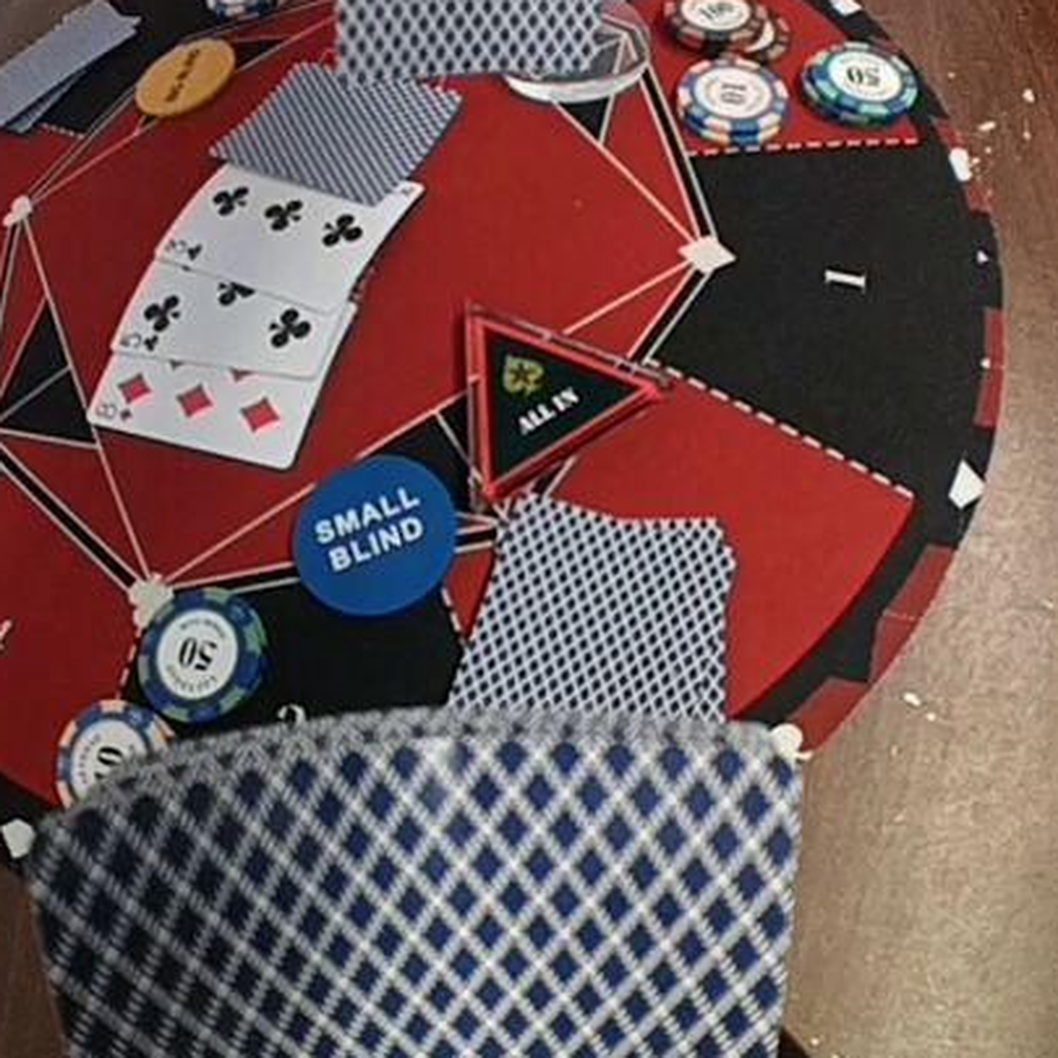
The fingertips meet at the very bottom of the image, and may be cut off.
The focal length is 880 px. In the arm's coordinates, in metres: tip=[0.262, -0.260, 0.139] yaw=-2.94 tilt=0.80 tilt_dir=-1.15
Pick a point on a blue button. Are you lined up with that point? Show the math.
Blue button: at (377, 526)
Spot straight below the gripper: (458, 1016)
Offset right in the picture ≈ -0.049 m
Offset up in the picture ≈ 0.113 m
Picture right, in the arm's axes = (cos(yaw), sin(yaw)) = (cos(-2.94), sin(-2.94)) = (-0.980, -0.200)
Picture up, in the arm's axes = (-sin(yaw), cos(yaw)) = (0.200, -0.980)
Move = offset right × picture right + offset up × picture up = -0.049 × (-0.980, -0.200) + 0.113 × (0.200, -0.980) = (0.071, -0.101) m
New position = tip + move = (0.262, -0.260) + (0.071, -0.101) = (0.333, -0.361) m
Length of the move = √(0.071² + (-0.101)²) = 0.123 m
Lined up (within 0.02 m)? 0.123 ≥ 0.02, so no
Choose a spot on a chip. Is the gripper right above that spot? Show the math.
Chip: at (202, 649)
Spot straight below the gripper: (458, 1016)
Offset right in the picture ≈ -0.100 m
Offset up in the picture ≈ 0.079 m
Picture right, in the arm's axes = (cos(yaw), sin(yaw)) = (cos(-2.94), sin(-2.94)) = (-0.980, -0.200)
Picture up, in the arm's axes = (-sin(yaw), cos(yaw)) = (0.200, -0.980)
Move = offset right × picture right + offset up × picture up = -0.100 × (-0.980, -0.200) + 0.079 × (0.200, -0.980) = (0.114, -0.057) m
New position = tip + move = (0.262, -0.260) + (0.114, -0.057) = (0.376, -0.317) m
Length of the move = √(0.114² + (-0.057)²) = 0.127 m
Lined up (within 0.02 m)? 0.127 ≥ 0.02, so no
